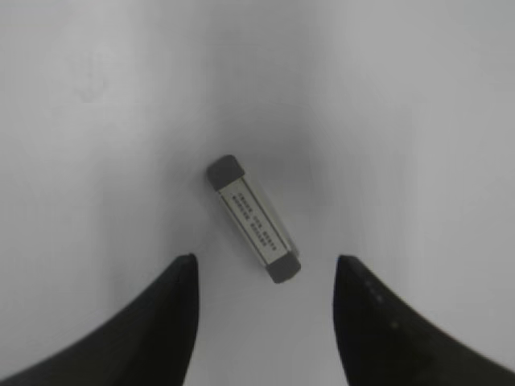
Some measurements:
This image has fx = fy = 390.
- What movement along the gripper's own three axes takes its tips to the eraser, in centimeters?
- left 0.9cm, then up 0.1cm, then forward 6.7cm
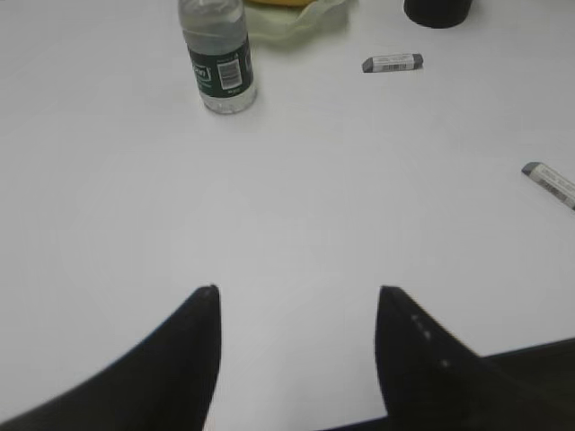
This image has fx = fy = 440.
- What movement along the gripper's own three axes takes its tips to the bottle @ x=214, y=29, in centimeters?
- left 7.0cm, then up 7.6cm, then forward 31.8cm
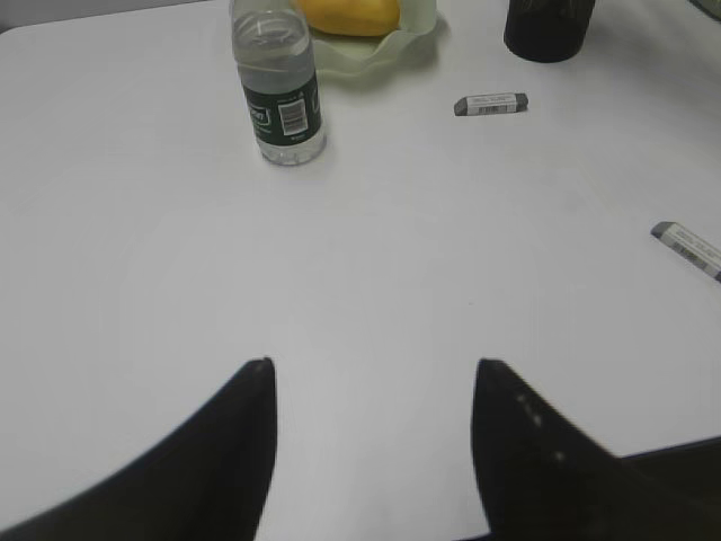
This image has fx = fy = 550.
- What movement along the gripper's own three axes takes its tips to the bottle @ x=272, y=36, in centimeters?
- left 6.9cm, then up 7.6cm, then forward 32.9cm
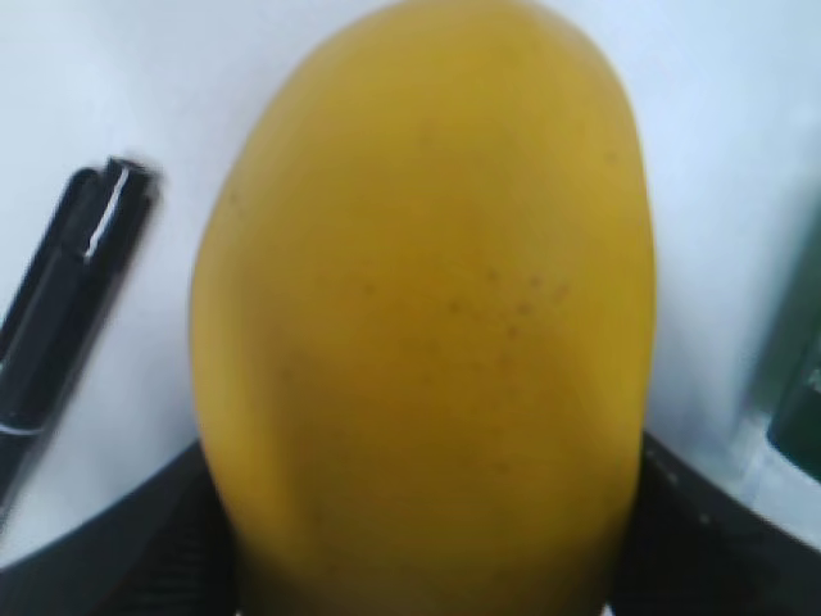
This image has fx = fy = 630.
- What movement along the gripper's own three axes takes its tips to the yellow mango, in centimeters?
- left 0.1cm, then up 5.0cm, then back 3.5cm
